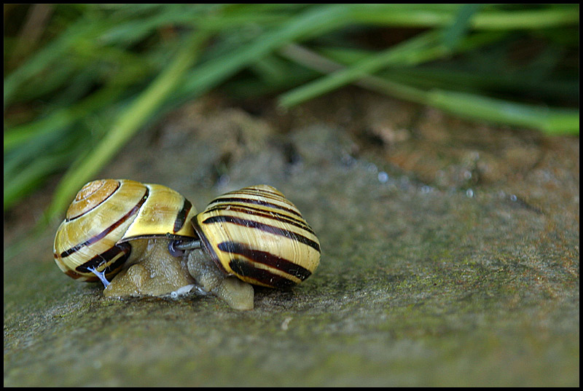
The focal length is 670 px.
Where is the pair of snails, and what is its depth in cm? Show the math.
Position in the image: (184, 242)
Endpoints: (55, 236), (318, 249)
Size in the image = √((318 − 55)² + (249 − 236)²) = 263 px
Real size ≈ 4.1 cm
Distance = focal length × real size ÷ size in the image = 670 × 4.1 ÷ 263 = 10.4 cm
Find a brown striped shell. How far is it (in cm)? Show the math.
Position in the image: (117, 224)
Endpoints: (53, 252), (183, 196)
Size in the image = √((183 − 53)² + (252 − 196)²) = 142 px
Real size ≈ 2.2 cm
Distance = focal length × real size ÷ size in the image = 670 × 2.2 ÷ 142 = 10.4 cm
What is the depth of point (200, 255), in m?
0.108
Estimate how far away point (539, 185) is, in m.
0.129
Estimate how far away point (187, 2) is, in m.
0.154
